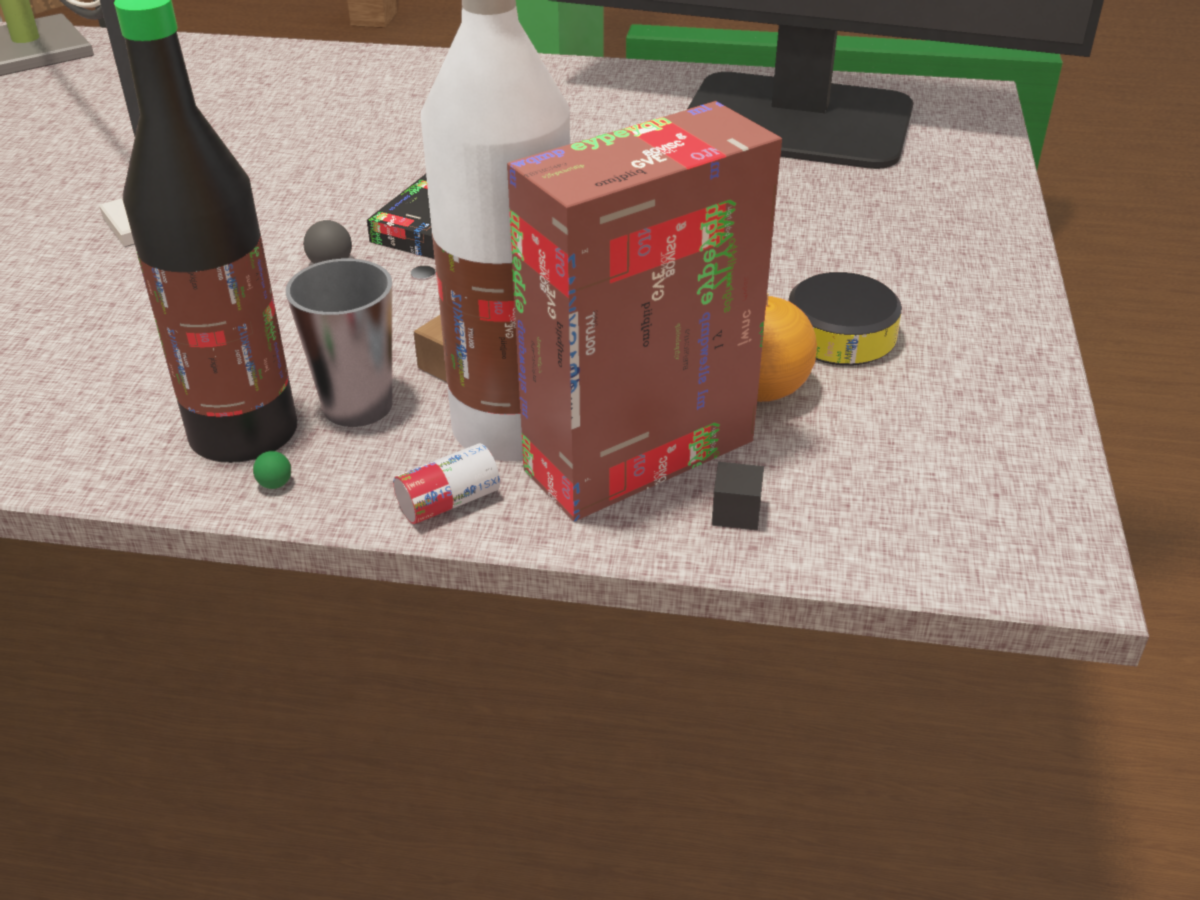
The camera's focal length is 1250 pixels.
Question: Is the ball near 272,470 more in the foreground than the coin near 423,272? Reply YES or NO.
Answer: YES.

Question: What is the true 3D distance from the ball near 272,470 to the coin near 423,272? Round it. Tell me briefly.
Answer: It comes to 28 centimeters.

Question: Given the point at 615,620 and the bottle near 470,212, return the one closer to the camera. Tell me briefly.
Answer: The bottle near 470,212, I think.

